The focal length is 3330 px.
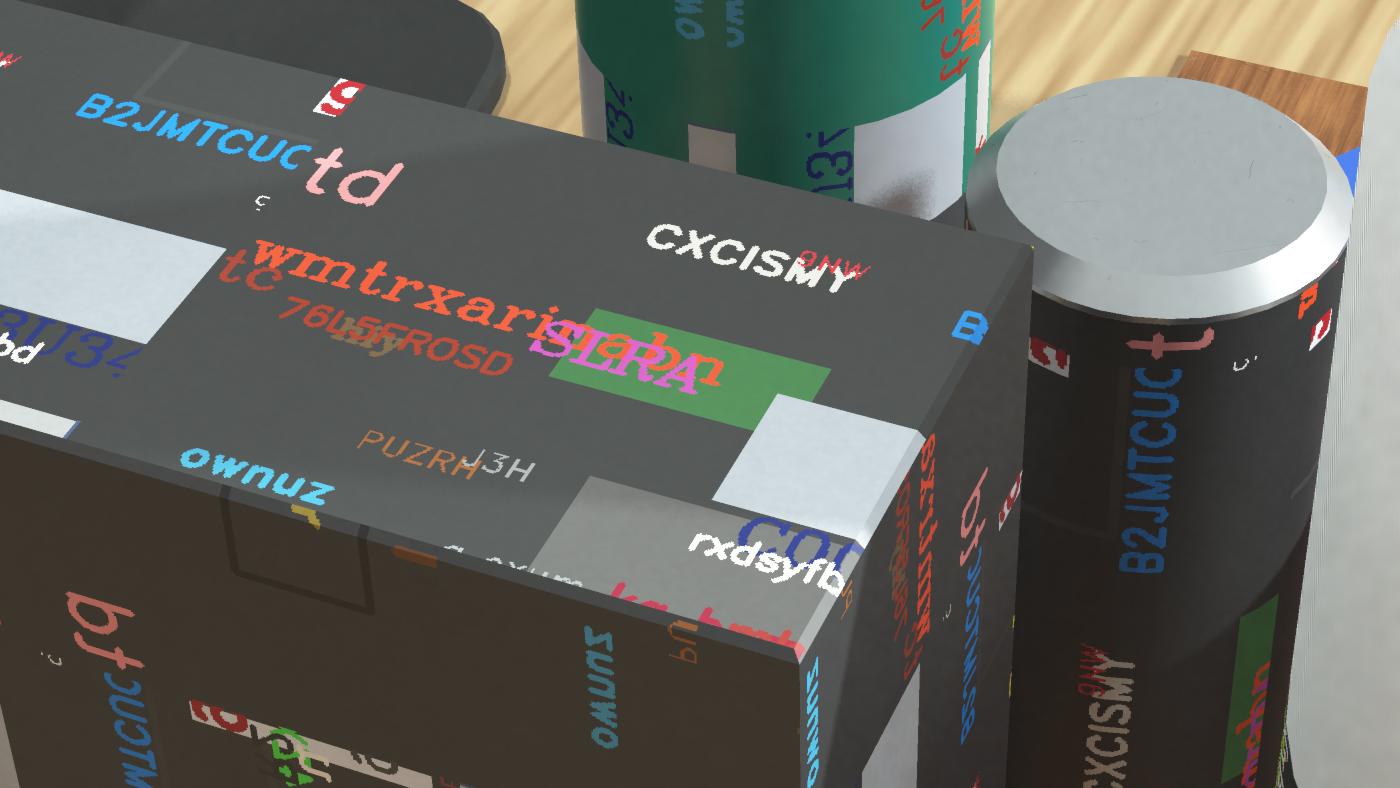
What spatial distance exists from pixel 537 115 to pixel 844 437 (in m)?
0.420

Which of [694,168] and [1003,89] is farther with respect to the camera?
[1003,89]

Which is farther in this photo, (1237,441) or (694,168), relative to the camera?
(1237,441)

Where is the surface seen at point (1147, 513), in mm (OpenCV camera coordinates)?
(62, 17, 462)

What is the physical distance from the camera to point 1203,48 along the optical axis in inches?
27.97

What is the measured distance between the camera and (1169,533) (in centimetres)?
46.4

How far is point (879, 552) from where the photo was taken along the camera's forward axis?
0.921 feet

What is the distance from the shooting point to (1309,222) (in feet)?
1.466

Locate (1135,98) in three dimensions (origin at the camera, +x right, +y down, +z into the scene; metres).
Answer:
(0.061, -0.042, 0.469)

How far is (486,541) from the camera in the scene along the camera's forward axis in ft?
0.907

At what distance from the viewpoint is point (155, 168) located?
31.6 cm

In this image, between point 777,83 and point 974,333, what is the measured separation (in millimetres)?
281

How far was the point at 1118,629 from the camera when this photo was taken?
1.566 feet

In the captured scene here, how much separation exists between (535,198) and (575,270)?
0.038 ft

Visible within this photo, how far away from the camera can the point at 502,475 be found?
0.283m

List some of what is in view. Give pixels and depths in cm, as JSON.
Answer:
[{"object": "can", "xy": [1163, 424], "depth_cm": 45.1}]

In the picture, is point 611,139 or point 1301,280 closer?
point 1301,280

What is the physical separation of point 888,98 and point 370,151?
0.270 meters
